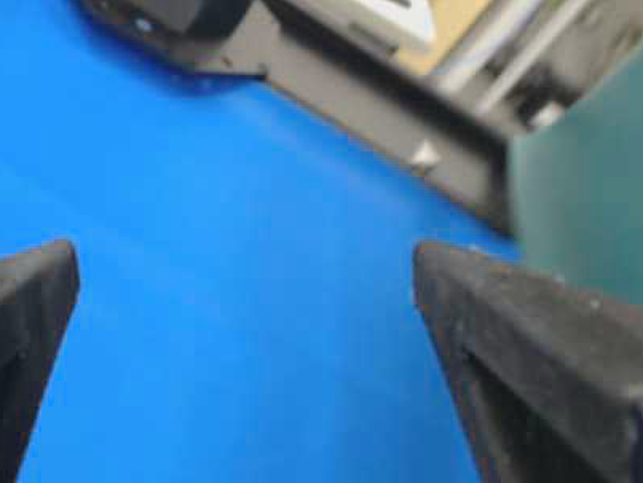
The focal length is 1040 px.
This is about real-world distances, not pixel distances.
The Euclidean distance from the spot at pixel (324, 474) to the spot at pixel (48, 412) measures one hundred sixty-four millimetres.
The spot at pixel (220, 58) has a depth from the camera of seven hundred forty-four millimetres.
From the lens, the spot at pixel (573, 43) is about two thousand eight hundred twenty-seven millimetres away.
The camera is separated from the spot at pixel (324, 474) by five hundred seventy-two millimetres.
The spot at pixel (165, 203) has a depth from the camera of six hundred thirty-two millimetres.
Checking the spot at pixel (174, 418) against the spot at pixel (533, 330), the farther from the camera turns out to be the spot at pixel (174, 418).
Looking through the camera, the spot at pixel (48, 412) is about four hundred eighty-three millimetres away.
